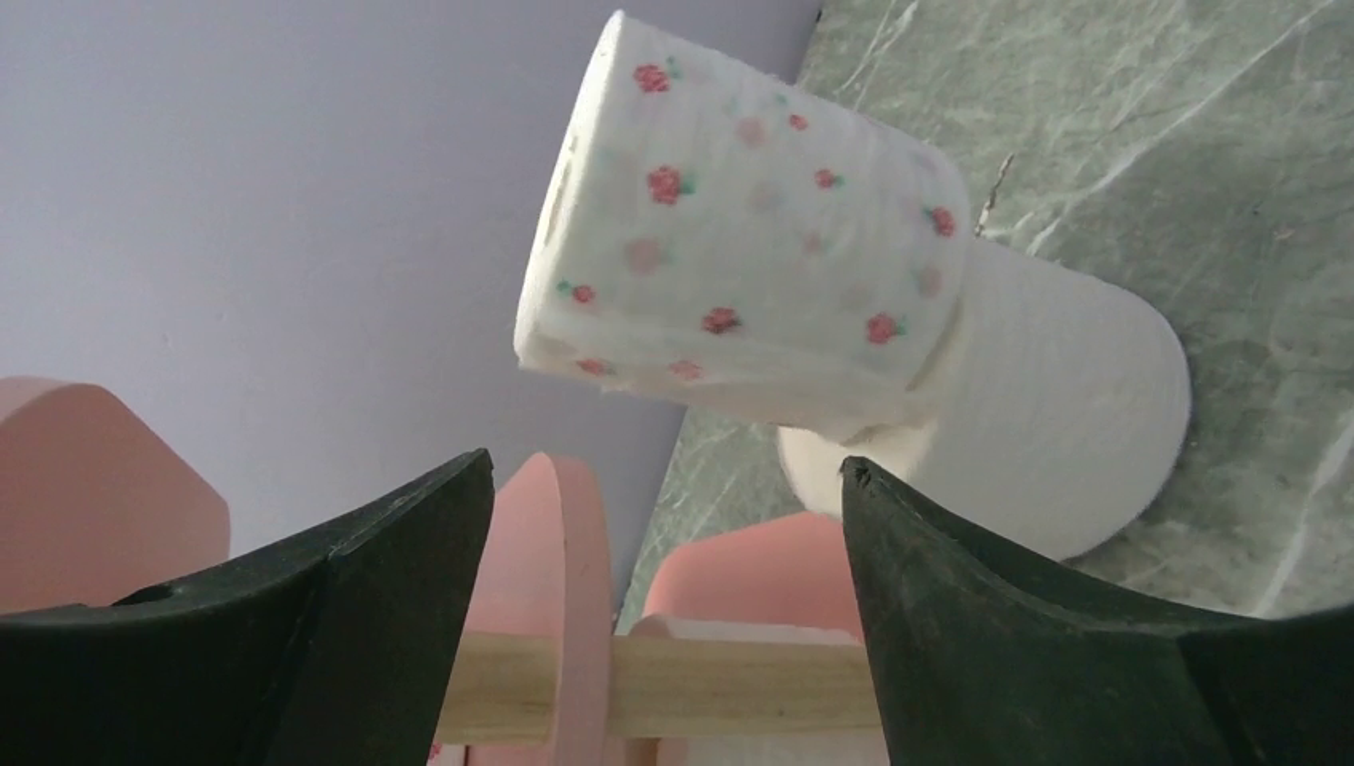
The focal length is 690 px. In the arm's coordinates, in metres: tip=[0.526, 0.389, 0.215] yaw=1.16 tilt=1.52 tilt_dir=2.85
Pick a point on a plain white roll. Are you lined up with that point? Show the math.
Plain white roll: at (1041, 450)
Where the gripper would land if it went straight down: (1243, 577)
Error right in the picture ~ -0.005 m
Error up in the picture ~ 0.033 m
Picture right, in the arm's axes = (cos(yaw), sin(yaw)) = (cos(1.16), sin(1.16)) = (0.399, 0.917)
Picture up, in the arm's axes = (-sin(yaw), cos(yaw)) = (-0.917, 0.399)
Move = error right * picture right + error up * picture up = -0.005 * (0.399, 0.917) + 0.033 * (-0.917, 0.399) = (-0.032, 0.009) m
Target = tip + move = (0.526, 0.389) + (-0.032, 0.009) = (0.494, 0.398) m
Length of the move = sqrt((-0.032)**2 + 0.009**2) = 0.033 m
Lined up (within 0.02 m)? 0.033 >= 0.02, so no
